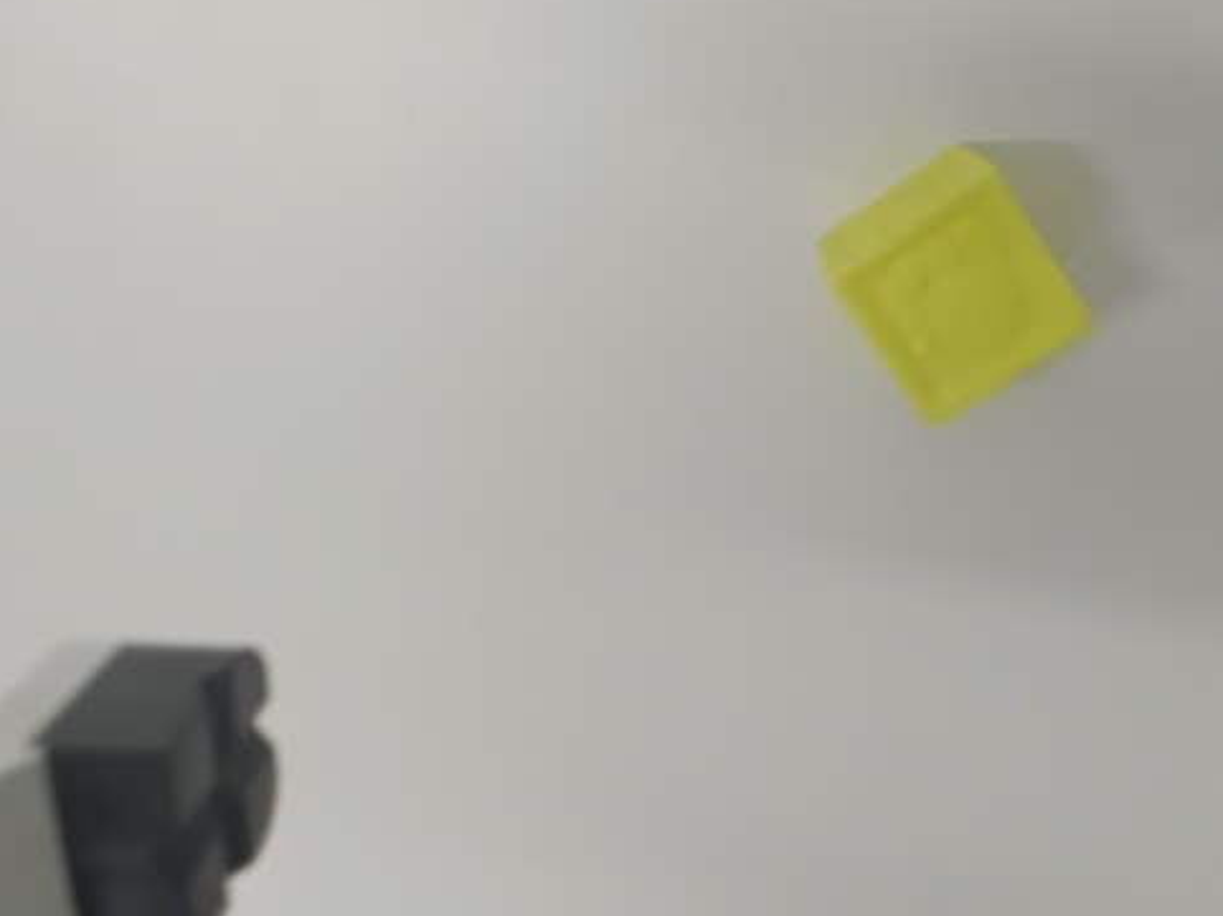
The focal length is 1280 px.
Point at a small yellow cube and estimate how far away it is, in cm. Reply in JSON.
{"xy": [937, 270], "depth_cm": 35.0}
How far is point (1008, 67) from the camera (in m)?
0.38
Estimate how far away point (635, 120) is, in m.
0.39
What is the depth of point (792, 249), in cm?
39.8
